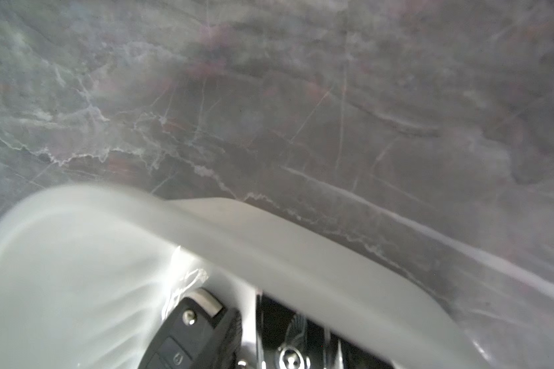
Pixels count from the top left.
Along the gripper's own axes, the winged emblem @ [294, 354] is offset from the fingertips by 0.2 inches right, 0.1 inches down and 0.5 inches back.
